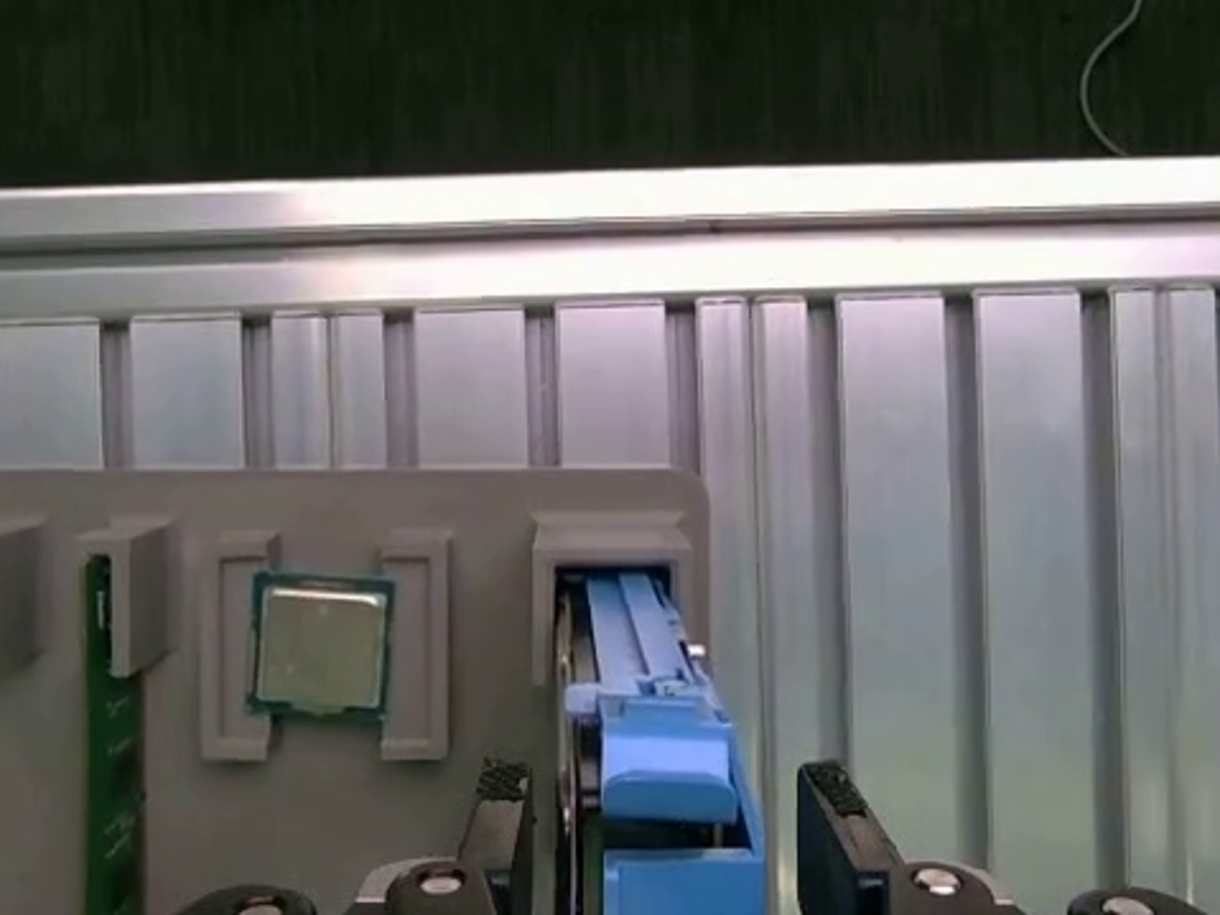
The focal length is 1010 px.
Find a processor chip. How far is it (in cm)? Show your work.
Pixel: (319, 646)
Opposite edges: (317, 716), (324, 576)
Apparent span = sqrt((324 - 317)^2 + (716 - 576)^2) = 140 px
Physical span: about 3.7 cm
Distance from the camera = focal length * physical span / apparent span = 1010 * 3.7 / 140 = 26.7 cm
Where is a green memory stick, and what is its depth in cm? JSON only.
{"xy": [108, 770], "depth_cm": 25.2}
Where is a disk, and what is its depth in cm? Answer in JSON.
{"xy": [655, 770], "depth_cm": 12.9}
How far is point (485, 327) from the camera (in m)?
0.281
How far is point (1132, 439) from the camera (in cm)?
28.7
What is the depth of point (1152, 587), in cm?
28.6
